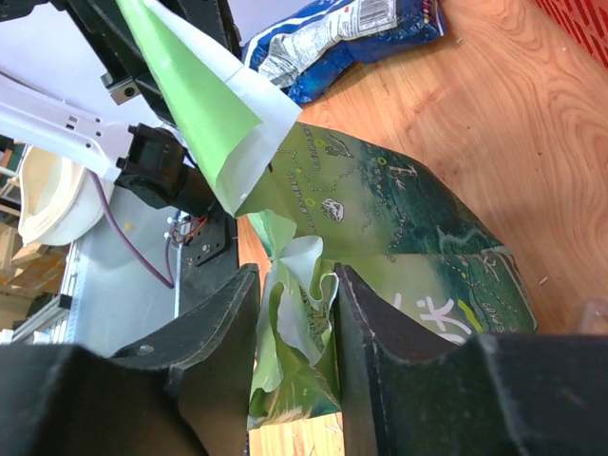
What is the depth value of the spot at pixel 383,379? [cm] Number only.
6.4
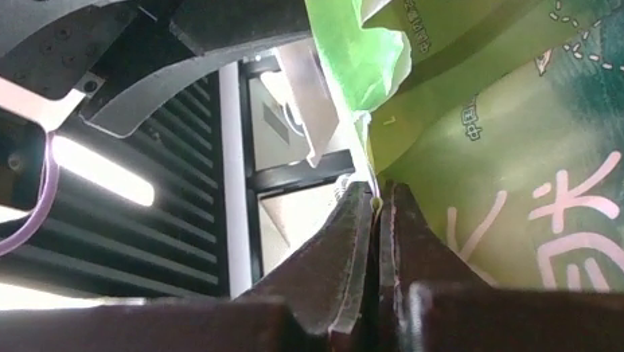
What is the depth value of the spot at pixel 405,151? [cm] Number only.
13.2
